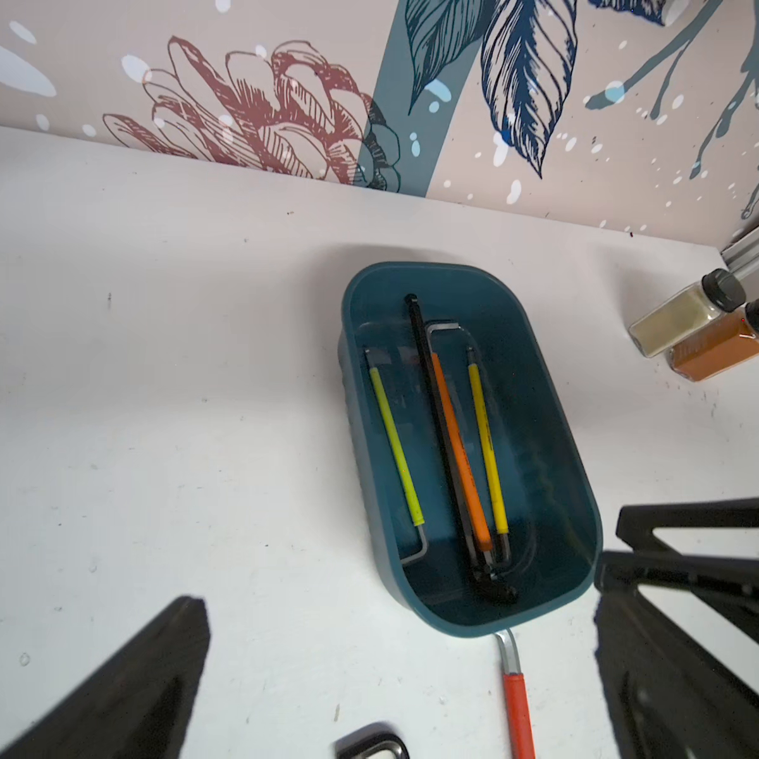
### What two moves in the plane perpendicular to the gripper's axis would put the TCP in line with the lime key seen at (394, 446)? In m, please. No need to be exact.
Left 0.01 m and down 0.11 m.

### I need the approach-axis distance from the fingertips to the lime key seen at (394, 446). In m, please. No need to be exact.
0.21 m.

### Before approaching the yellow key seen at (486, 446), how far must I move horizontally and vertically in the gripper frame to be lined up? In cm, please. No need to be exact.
Right 7 cm and down 13 cm.

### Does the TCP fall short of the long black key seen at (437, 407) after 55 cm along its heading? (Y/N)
N.

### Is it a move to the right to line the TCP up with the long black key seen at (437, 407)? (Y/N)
Y.

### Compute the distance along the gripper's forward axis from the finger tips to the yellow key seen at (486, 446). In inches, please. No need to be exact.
9 in.

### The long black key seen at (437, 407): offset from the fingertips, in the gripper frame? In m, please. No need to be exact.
Right 0.03 m, down 0.09 m and forward 0.23 m.

